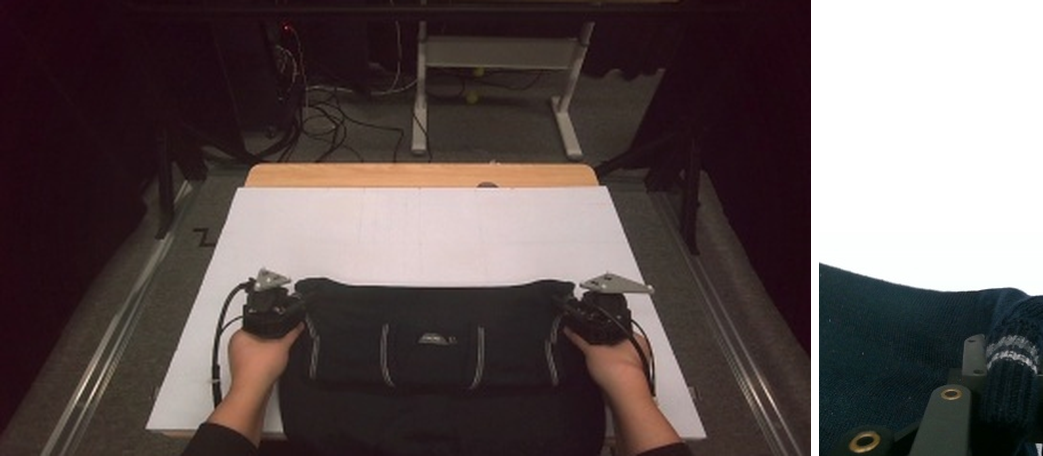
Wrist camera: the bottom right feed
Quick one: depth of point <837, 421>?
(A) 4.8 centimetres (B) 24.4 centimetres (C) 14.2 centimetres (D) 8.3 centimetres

C

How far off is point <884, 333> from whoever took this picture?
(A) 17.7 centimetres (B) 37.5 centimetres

A

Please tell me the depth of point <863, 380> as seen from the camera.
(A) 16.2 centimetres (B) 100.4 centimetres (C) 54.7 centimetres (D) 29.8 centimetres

A

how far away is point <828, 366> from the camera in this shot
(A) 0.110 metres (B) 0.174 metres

B

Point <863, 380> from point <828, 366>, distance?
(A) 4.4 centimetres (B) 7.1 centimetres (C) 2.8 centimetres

C

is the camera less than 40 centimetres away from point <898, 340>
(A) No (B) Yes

B

